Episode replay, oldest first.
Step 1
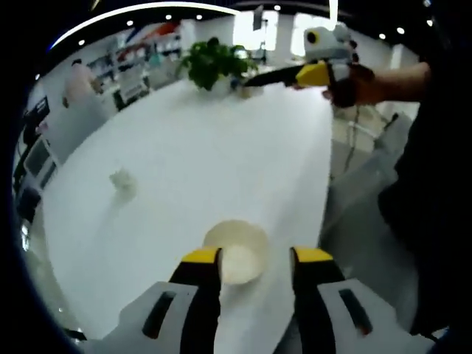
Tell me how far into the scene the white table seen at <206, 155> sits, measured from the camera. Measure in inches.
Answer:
16.1 inches
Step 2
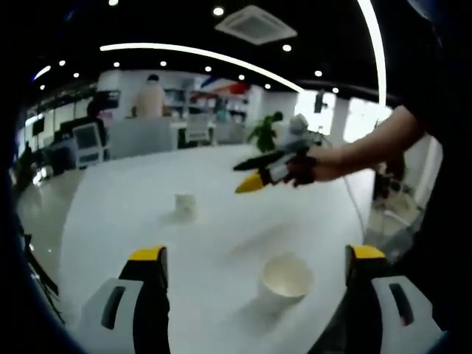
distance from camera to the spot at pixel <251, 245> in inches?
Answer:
14.2 inches
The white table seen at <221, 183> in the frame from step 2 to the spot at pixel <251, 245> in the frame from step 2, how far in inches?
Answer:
13.6 inches
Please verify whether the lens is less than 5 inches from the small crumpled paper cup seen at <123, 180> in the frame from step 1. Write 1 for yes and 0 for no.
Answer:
0
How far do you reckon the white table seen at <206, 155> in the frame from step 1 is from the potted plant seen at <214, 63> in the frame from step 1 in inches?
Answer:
17.4 inches
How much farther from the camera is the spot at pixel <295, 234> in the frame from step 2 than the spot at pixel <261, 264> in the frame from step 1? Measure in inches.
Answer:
10.9 inches
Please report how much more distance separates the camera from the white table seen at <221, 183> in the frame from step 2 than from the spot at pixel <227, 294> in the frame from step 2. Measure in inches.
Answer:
16.4 inches
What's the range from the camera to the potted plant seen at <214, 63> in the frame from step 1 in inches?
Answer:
20.1 inches
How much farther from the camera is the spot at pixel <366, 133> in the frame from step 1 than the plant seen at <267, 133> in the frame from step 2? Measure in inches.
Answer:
8.8 inches
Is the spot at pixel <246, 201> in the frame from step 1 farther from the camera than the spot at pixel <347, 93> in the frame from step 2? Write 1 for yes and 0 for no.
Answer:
0
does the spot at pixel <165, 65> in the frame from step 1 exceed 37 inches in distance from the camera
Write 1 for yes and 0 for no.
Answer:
1
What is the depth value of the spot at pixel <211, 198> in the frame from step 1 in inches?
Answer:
12.7 inches
